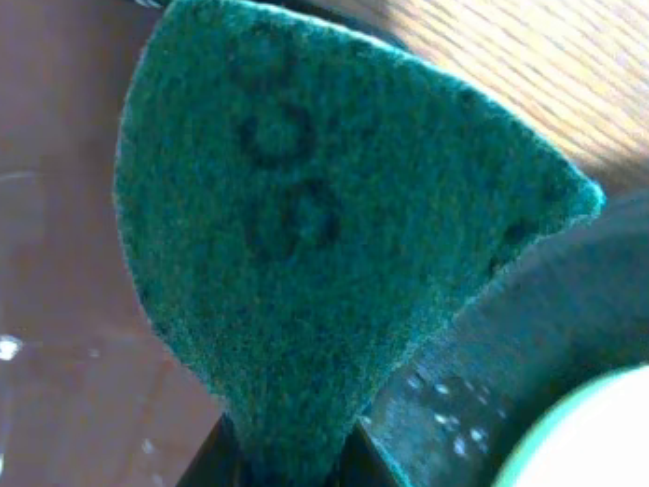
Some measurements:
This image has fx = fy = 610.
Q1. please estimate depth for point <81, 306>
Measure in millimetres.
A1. Maybe 199 millimetres.

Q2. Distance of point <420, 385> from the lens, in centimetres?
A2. About 25.2 centimetres.

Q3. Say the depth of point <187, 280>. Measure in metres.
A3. 0.074 metres from the camera.

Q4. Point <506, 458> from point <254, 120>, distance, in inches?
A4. Somewhere around 9.6 inches.

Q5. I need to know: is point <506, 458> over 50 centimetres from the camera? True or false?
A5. False.

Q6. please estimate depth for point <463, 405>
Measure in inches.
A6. Around 10.2 inches.

